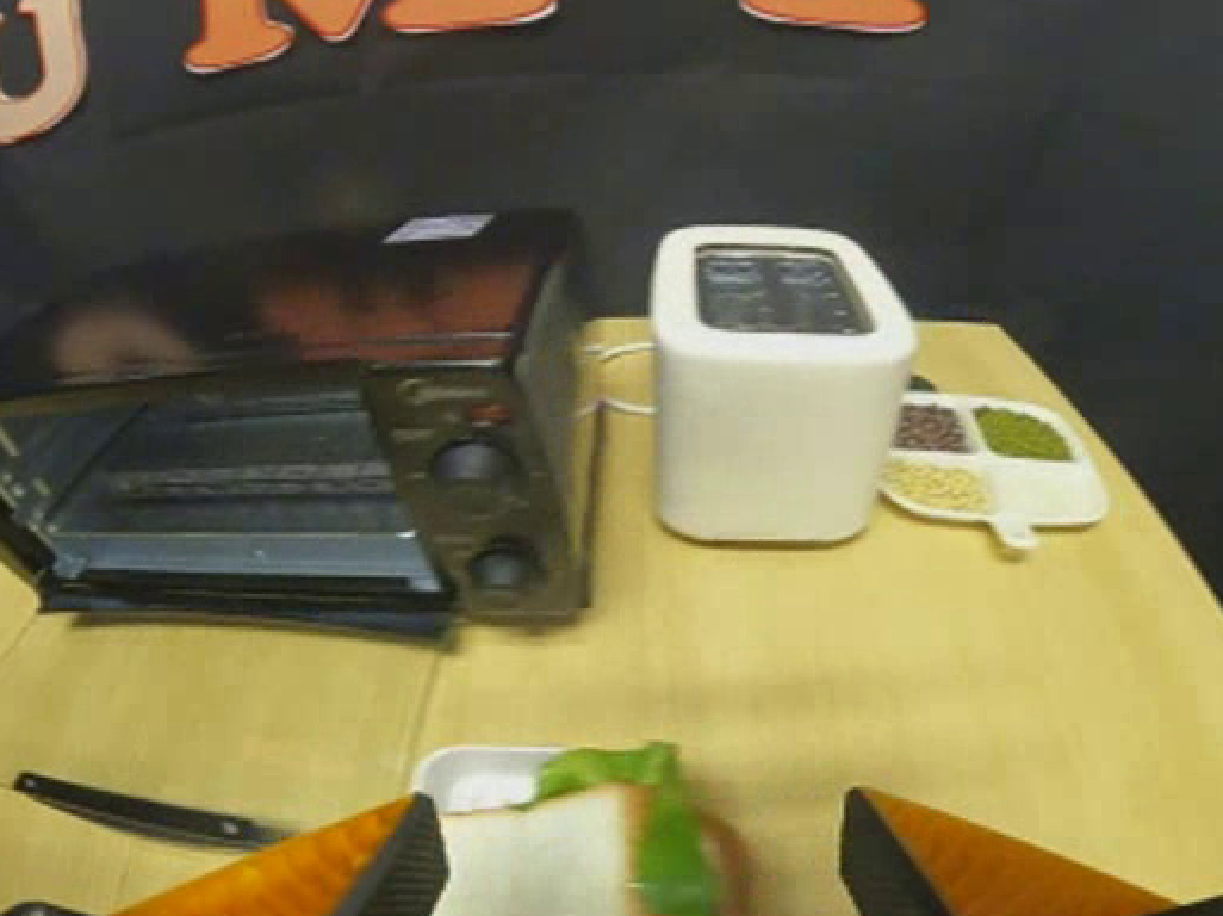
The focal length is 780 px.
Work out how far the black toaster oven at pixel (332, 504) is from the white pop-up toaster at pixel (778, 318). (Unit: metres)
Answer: 0.272 m
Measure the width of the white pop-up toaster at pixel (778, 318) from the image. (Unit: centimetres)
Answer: 11.8 cm
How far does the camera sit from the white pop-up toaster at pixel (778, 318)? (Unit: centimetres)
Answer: 35.6 cm
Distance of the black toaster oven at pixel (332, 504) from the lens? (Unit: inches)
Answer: 16.8 in
